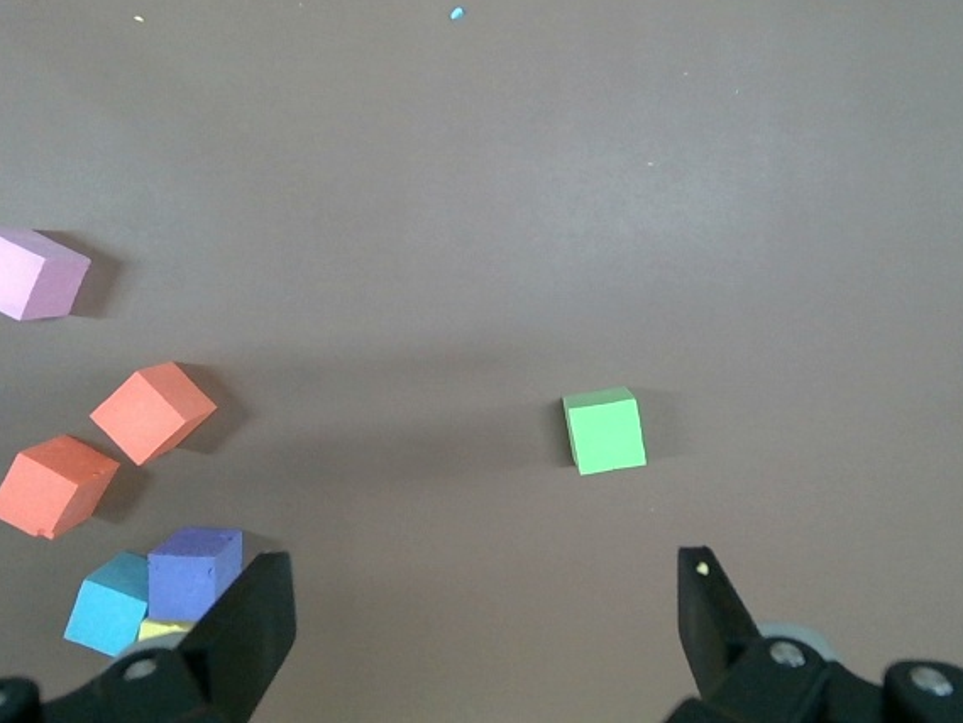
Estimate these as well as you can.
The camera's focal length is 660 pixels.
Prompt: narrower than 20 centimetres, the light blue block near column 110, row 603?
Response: yes

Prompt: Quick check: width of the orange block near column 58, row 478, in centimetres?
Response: 7.9 centimetres

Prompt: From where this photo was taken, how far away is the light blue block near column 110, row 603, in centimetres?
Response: 57.9 centimetres

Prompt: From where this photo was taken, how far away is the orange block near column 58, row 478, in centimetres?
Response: 57.0 centimetres

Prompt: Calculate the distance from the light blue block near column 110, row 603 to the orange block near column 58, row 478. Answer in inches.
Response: 4.8 inches

